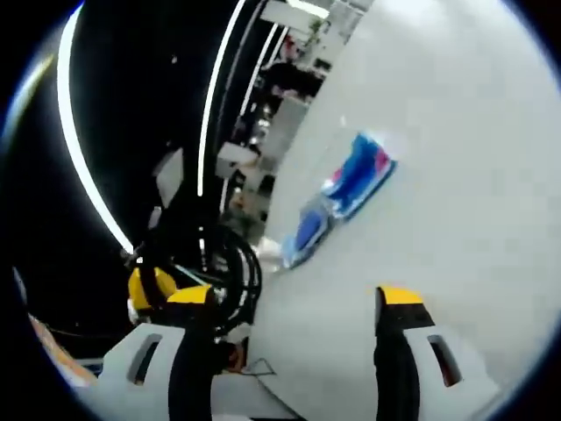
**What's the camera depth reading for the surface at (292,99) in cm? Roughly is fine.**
101

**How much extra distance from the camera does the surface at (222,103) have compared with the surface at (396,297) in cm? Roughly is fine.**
397

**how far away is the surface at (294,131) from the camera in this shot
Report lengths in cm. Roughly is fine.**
113

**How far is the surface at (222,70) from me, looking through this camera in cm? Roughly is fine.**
346

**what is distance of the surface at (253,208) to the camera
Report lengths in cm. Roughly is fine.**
469

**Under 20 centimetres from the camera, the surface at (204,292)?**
Yes

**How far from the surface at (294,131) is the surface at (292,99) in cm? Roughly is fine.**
21

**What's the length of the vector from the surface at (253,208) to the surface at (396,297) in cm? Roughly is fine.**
472

